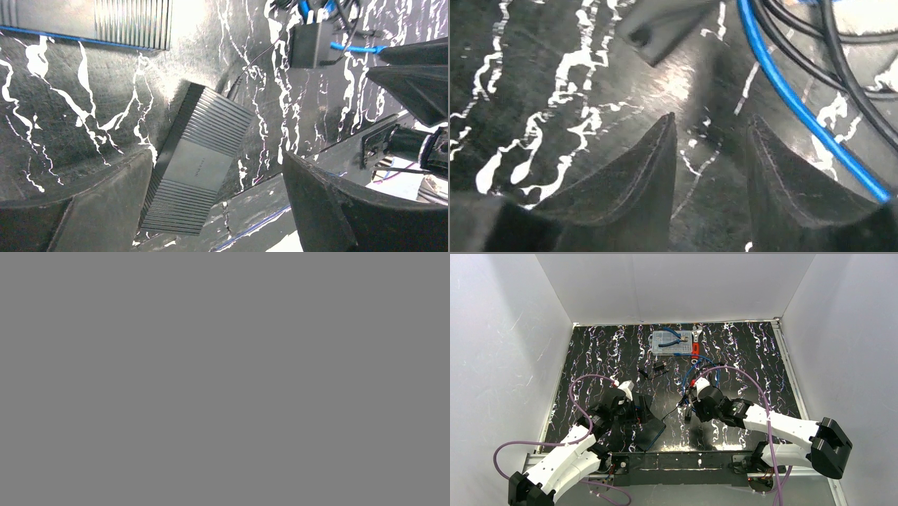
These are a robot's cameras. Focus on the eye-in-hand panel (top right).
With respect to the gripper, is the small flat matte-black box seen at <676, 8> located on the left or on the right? Left.
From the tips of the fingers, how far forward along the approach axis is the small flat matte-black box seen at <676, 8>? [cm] About 5.1 centimetres.
